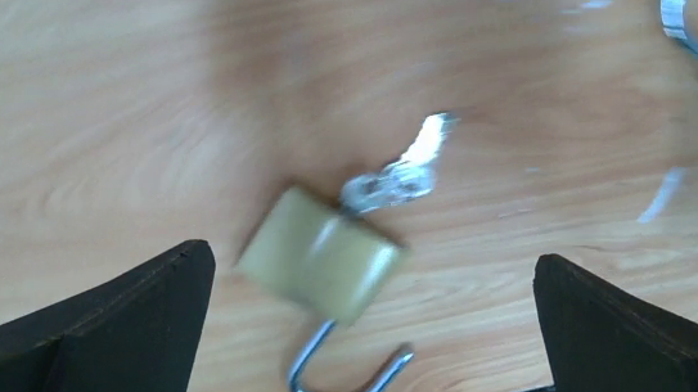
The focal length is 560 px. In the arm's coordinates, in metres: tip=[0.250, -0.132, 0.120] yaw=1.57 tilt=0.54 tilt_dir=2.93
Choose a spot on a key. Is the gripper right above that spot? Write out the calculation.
Key: at (400, 172)
Where the gripper would land: (345, 150)
Gap right in the picture ≈ 0.025 m
Gap up in the picture ≈ -0.011 m
Picture right, in the arm's axes = (cos(yaw), sin(yaw)) = (cos(1.57), sin(1.57)) = (0.001, 1.000)
Picture up, in the arm's axes = (-sin(yaw), cos(yaw)) = (-1.000, 0.001)
Move = gap right × picture right + gap up × picture up = 0.025 × (0.001, 1.000) + (-0.011) × (-1.000, 0.001) = (0.011, 0.025) m
Goal = tip + move = (0.250, -0.132) + (0.011, 0.025) = (0.261, -0.107) m
Length of the move = √(0.011² + 0.025²) = 0.027 m
Lined up (within 0.02 m)? 0.027 ≥ 0.02, so no
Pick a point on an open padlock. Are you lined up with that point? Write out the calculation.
Open padlock: at (324, 266)
Where the gripper would land: (345, 150)
Gap right in the picture ≈ -0.011 m
Gap up in the picture ≈ -0.052 m
Picture right, in the arm's axes = (cos(yaw), sin(yaw)) = (cos(1.57), sin(1.57)) = (0.001, 1.000)
Picture up, in the arm's axes = (-sin(yaw), cos(yaw)) = (-1.000, 0.001)
Move = gap right × picture right + gap up × picture up = -0.011 × (0.001, 1.000) + (-0.052) × (-1.000, 0.001) = (0.052, -0.011) m
Goal = tip + move = (0.250, -0.132) + (0.052, -0.011) = (0.302, -0.143) m
Length of the move = √(0.052² + (-0.011)²) = 0.053 m
Lined up (within 0.02 m)? 0.053 ≥ 0.02, so no
